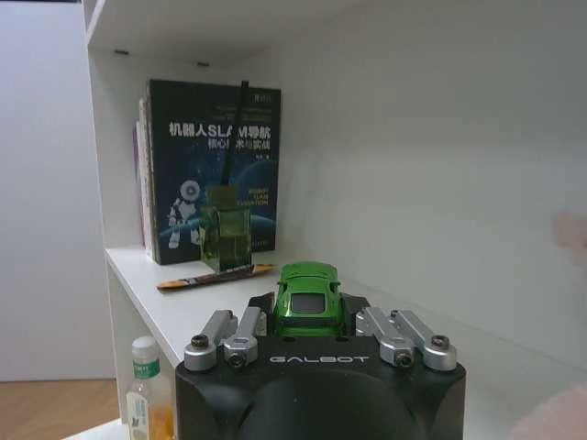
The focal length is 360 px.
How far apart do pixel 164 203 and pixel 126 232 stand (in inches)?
6.00

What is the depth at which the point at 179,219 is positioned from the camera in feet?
1.786

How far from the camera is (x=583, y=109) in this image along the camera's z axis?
0.252 metres

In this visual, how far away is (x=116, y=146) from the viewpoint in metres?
0.598

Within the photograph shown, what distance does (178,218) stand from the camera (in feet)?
1.785

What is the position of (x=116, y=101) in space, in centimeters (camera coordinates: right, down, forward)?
(-28.6, -20.4, 59.3)

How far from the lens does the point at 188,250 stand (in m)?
0.558

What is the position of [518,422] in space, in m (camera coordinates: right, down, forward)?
(0.140, 0.121, 0.216)

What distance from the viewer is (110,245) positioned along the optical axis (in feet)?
2.053

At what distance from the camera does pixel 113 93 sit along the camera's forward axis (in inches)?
23.20

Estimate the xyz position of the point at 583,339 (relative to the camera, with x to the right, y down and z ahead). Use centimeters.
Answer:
(22.2, 8.8, 26.8)

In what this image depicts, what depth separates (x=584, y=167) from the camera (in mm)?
255

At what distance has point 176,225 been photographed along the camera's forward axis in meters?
0.544
